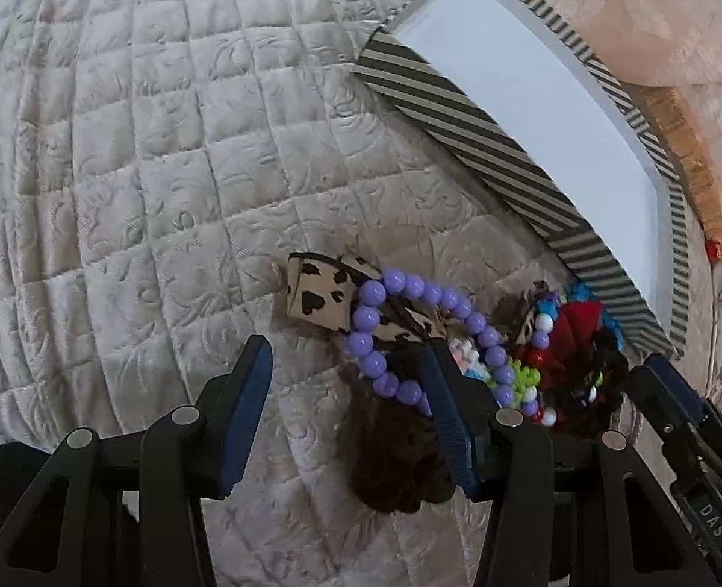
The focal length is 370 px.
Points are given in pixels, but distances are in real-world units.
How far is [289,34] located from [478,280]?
6.66 inches

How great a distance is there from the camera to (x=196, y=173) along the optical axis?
136 mm

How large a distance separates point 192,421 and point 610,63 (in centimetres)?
49.0

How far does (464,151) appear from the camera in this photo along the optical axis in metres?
0.181

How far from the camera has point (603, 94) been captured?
28.0 centimetres

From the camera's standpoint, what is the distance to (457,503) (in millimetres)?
162

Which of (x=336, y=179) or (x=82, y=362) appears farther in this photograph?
(x=336, y=179)

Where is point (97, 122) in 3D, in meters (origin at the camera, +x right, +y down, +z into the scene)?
(-0.115, -0.072, 0.119)

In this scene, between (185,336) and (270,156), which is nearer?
(185,336)

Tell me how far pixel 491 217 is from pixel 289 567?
0.677 feet

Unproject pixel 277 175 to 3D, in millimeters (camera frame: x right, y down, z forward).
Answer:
(-36, -50, 151)

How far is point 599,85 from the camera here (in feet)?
0.901

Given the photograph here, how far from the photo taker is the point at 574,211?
170 millimetres

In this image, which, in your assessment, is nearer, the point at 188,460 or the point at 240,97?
the point at 188,460

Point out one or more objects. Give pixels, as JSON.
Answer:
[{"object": "purple bead bracelet", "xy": [380, 346]}]

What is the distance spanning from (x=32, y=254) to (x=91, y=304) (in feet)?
0.114

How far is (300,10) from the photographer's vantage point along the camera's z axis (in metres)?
0.171

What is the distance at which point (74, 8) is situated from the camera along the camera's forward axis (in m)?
0.111
